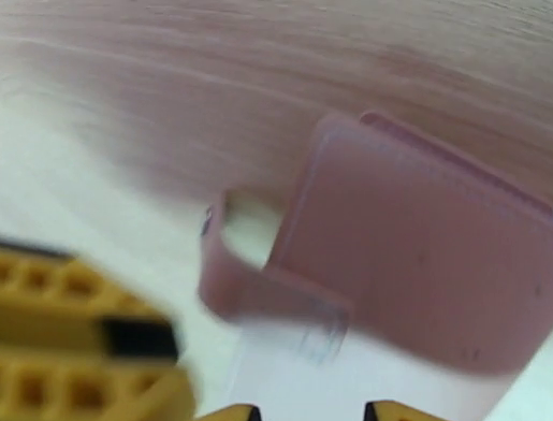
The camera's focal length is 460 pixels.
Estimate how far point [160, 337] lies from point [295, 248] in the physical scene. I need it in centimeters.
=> 4.3 centimeters
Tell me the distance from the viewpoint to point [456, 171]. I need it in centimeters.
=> 9.5 centimeters
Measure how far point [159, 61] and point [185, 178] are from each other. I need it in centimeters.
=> 4.8 centimeters
